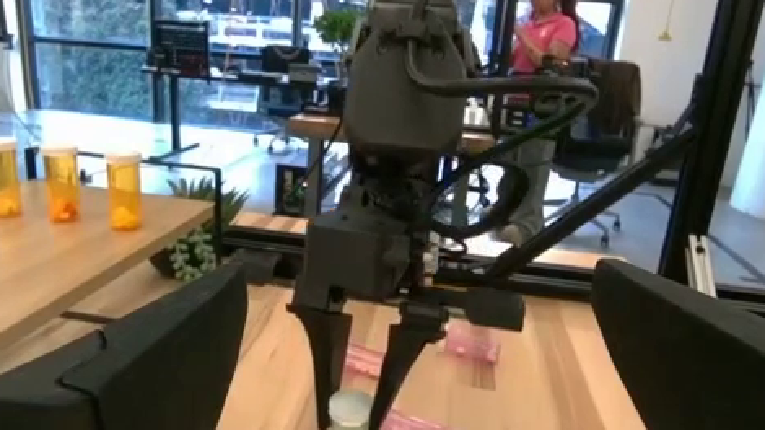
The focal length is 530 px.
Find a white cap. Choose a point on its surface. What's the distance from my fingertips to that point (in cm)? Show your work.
Where the fingertips would meet: at (420, 286), depth: about 11.0 cm
White cap: at (350, 401), depth: about 31.4 cm
Forward = object depth - fingertip depth = 31.4 - 11.0 = 20.4 cm
Right of the fingertips: about -2.3 cm
Down from the fingertips: about 10.5 cm
Straight-line distance = sqrt(forward^2 + right^2 + down^2) = sqrt(20.4^2 + (-2.3)^2 + 10.5^2) = 23.1 cm
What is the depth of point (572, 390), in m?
0.498
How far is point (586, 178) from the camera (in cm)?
324.2
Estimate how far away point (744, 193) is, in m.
3.859
